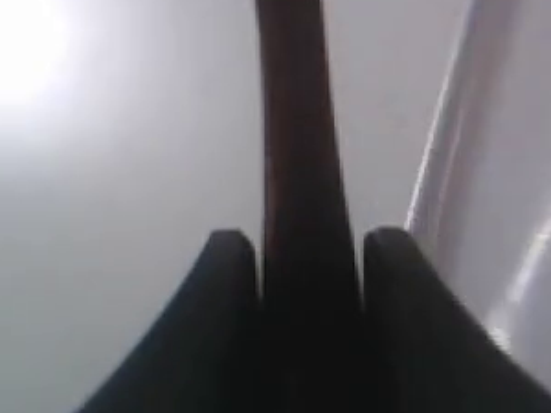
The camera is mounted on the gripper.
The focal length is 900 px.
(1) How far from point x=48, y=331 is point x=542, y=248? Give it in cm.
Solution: The distance of point x=542, y=248 from point x=48, y=331 is about 34.1 cm.
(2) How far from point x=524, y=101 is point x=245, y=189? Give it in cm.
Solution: The distance of point x=245, y=189 from point x=524, y=101 is about 17.6 cm.
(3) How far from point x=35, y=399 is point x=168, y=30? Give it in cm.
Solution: The distance of point x=168, y=30 from point x=35, y=399 is about 25.1 cm.
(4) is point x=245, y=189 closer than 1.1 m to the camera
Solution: Yes
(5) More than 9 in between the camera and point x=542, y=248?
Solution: Yes
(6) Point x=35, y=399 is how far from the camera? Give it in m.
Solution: Point x=35, y=399 has a depth from the camera of 0.604 m.
